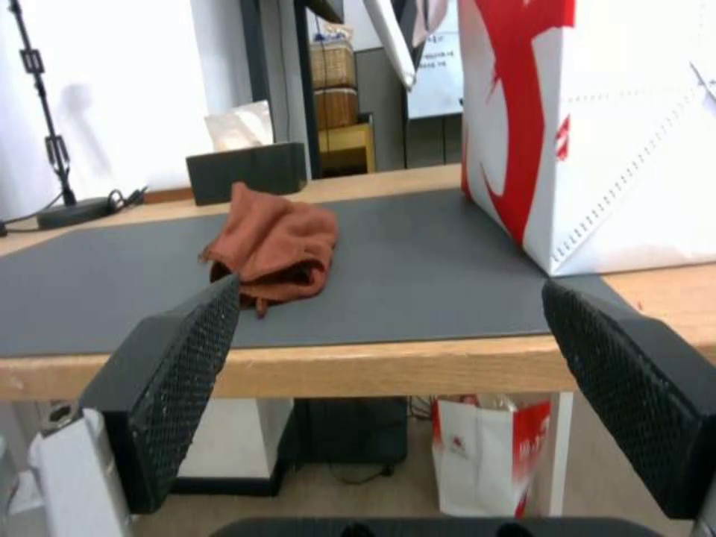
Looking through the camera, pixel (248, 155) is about 75.1 centimetres away.
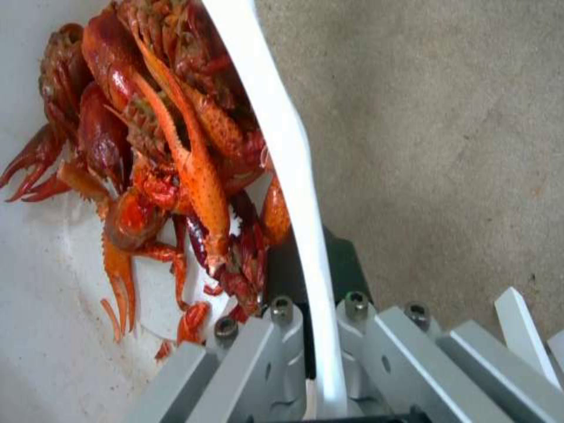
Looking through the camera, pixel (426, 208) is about 69.5 centimetres away.
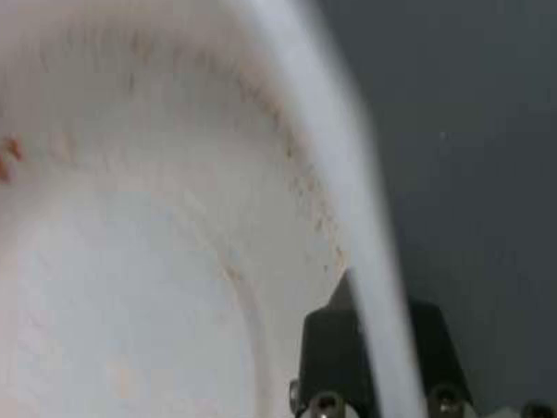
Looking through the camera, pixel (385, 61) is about 15.8 centimetres away.
